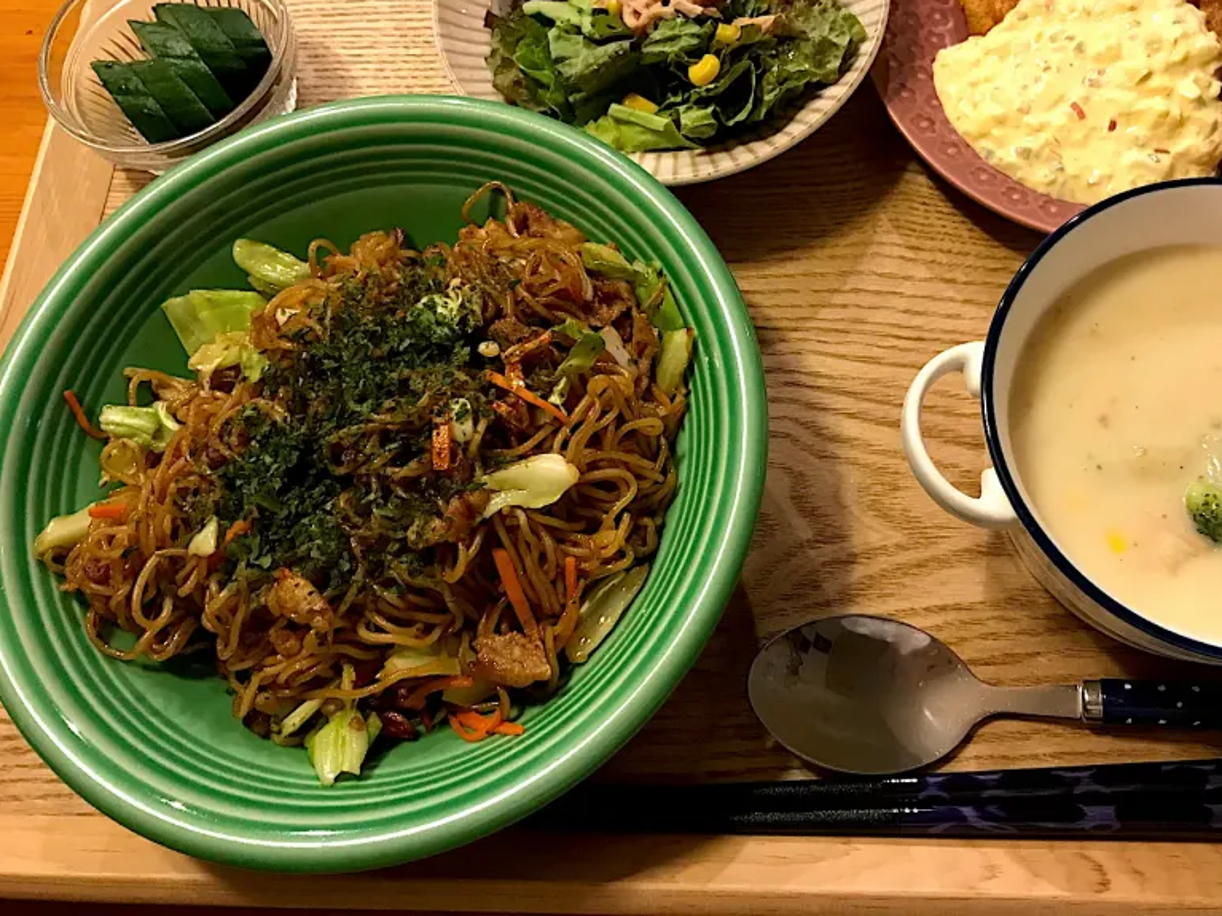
[request] What's nearer the camera in this picture, the point at (x=1205, y=153) or the yakisoba noodles?
[reply] the yakisoba noodles
[request] From where this photo was taken, how far away is the metal spoon near (x=878, y=695)? No need to be exact.
[reply] 343 mm
[request] Let me check the distance from the yakisoba noodles near (x=391, y=480) to the black chopstick near (x=1047, y=803). No need to be exact.
[reply] 170 mm
[request] Camera distance of the black chopstick near (x=1047, y=803)? No need to be exact.
[reply] 330 mm
[request] Give me the depth of the point at (x=115, y=332). No need to be exact.
[reply] 348 mm
[request] Measure the straight-line distance from the metal spoon near (x=878, y=695) to the point at (x=115, y=332). No need to be exact.
[reply] 207 mm
[request] How far is the point at (x=110, y=287) away from the point at (x=32, y=438)? No need to be exact.
[reply] 40 mm
[request] Where along the depth axis is the point at (x=110, y=287), counting from the camera? No need to be exact.
[reply] 344 mm
